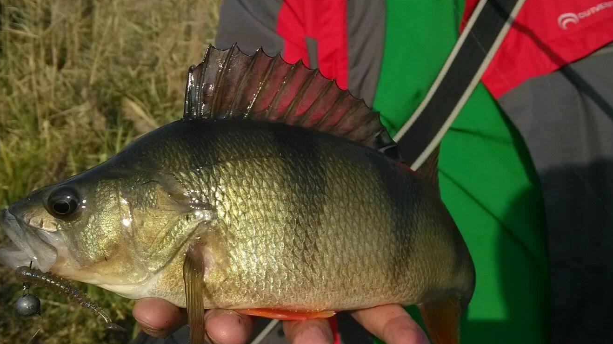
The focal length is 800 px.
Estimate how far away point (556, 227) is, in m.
0.466
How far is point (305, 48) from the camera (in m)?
0.528
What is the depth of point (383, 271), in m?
0.379
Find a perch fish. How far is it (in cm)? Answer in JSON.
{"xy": [258, 210], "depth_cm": 36.6}
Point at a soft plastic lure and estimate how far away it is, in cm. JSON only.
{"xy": [62, 290], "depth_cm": 37.1}
